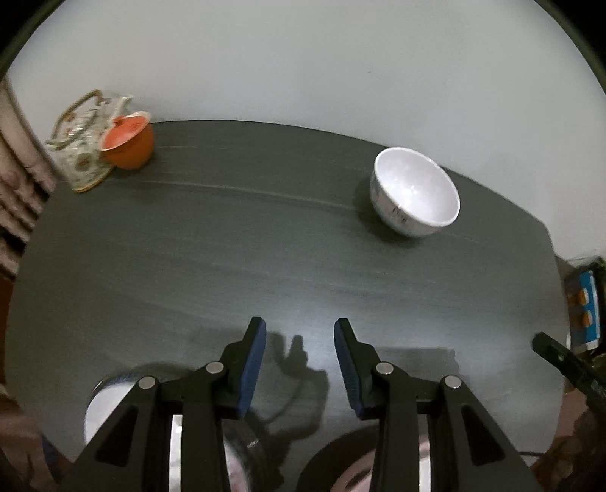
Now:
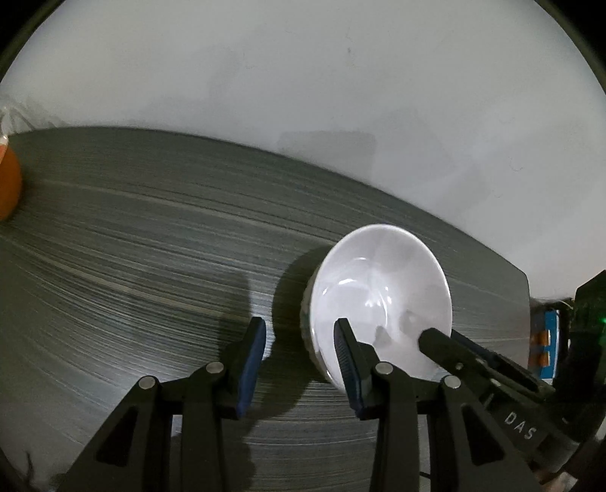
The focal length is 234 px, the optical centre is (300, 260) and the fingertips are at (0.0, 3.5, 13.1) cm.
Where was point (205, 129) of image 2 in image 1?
[286, 118]
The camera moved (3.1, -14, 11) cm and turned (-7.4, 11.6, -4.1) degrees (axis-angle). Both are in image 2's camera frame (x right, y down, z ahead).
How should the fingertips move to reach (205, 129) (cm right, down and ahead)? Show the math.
In image 1: (286, 118)
Lens distortion: too large to triangulate
Estimated depth ≈ 17.3 cm
Right of the camera ≈ -8.5 cm
Down from the camera ≈ -11.7 cm
Offset = (right, down, depth) - fingertips = (-8.5, -11.7, 17.3) - (0.0, 3.5, 13.1) = (-8.5, -15.2, 4.2) cm
Between the fingers? no
